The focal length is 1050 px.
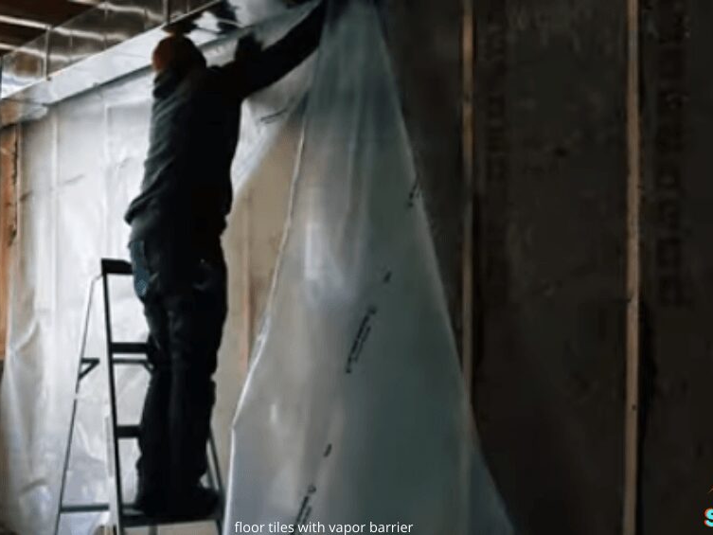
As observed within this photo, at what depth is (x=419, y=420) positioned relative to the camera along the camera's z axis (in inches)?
109

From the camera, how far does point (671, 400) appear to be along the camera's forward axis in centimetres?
229

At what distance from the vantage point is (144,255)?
11.4 ft

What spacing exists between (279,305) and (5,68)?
2.12m

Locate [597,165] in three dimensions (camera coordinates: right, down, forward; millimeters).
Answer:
(555, -236, 2446)

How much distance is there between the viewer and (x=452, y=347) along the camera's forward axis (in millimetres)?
2757

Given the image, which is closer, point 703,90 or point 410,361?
point 703,90

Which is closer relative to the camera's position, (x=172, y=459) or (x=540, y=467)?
(x=540, y=467)

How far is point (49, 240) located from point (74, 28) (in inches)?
53.7

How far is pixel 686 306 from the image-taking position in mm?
2269

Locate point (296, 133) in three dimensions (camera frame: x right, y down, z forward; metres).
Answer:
(-0.19, -0.42, 3.28)

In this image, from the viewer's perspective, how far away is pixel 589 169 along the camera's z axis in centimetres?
246

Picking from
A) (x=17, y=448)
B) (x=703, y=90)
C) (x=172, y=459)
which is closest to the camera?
(x=703, y=90)

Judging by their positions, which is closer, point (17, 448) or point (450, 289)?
point (450, 289)

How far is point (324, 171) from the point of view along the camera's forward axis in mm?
3001

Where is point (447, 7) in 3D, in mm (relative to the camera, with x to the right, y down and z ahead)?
(244, -699, 2831)

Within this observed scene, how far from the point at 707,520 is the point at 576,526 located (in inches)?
12.5

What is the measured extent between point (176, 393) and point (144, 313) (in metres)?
0.45

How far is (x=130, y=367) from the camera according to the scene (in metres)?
4.00

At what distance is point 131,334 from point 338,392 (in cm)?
138

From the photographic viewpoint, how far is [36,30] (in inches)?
162

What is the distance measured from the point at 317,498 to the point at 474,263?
30.6 inches

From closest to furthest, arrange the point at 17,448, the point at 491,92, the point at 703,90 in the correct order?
the point at 703,90, the point at 491,92, the point at 17,448
